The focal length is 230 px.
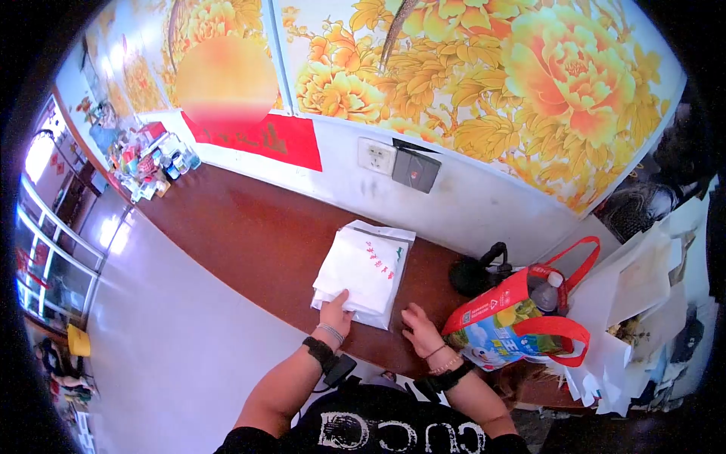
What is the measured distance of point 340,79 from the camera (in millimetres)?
306

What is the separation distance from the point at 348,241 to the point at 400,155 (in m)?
0.25

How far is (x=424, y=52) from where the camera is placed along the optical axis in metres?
0.22

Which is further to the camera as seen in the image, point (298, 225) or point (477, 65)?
point (298, 225)

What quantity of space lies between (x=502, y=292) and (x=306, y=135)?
20.19 inches

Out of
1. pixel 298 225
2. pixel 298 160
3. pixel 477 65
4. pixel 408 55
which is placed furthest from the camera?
pixel 298 225

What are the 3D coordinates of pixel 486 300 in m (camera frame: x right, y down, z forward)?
(0.220, 0.108, 0.394)

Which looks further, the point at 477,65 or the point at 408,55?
the point at 408,55

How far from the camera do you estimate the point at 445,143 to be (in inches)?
13.73

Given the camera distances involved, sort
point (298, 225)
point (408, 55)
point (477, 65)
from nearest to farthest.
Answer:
point (477, 65) < point (408, 55) < point (298, 225)

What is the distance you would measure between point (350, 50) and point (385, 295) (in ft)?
1.60

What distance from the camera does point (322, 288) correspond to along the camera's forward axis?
20.41 inches

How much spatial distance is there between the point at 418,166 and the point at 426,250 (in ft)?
0.96

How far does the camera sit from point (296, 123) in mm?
447

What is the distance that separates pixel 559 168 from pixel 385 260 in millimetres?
428

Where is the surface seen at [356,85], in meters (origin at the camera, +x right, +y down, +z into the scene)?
(-0.022, -0.251, 0.309)

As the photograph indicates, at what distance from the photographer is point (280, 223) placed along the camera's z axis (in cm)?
76.3

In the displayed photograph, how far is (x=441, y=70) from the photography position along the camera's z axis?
23.7cm

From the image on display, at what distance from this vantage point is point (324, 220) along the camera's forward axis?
2.455 feet

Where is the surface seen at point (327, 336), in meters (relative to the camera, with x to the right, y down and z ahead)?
(-0.084, 0.179, 0.418)

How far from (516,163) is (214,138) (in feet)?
2.87

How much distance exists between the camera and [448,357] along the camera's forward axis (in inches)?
15.31

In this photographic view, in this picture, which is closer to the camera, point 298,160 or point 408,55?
point 408,55
